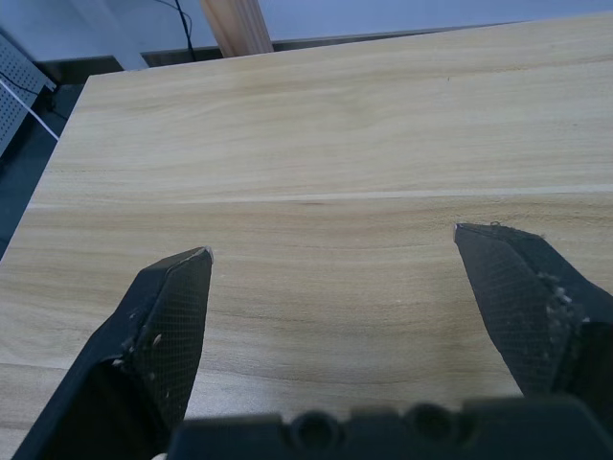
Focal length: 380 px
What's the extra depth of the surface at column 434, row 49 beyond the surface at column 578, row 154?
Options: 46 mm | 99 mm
46 mm
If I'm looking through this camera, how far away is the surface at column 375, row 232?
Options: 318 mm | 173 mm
173 mm
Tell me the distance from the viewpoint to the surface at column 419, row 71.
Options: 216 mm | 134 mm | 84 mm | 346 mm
216 mm
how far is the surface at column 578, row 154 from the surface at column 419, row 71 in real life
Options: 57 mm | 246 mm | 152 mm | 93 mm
93 mm
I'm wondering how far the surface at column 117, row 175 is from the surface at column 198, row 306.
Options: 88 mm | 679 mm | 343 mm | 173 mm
173 mm
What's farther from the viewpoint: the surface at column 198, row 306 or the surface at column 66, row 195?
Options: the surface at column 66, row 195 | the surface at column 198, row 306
the surface at column 66, row 195
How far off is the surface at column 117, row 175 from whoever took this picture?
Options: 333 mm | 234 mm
234 mm
